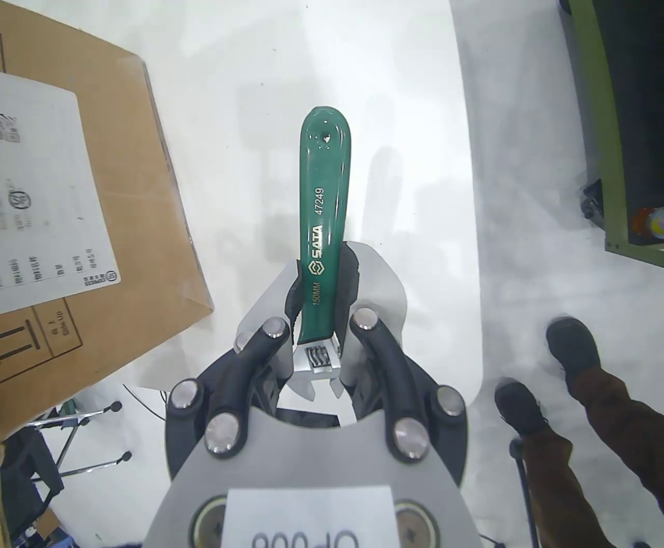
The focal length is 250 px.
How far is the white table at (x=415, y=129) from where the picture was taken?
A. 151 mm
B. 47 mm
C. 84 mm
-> A
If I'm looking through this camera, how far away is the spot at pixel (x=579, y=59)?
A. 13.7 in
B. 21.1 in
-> B
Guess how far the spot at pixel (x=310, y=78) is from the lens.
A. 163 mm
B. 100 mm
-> A
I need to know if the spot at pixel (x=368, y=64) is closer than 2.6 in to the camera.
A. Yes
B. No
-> B
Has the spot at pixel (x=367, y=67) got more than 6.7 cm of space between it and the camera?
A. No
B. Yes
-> B
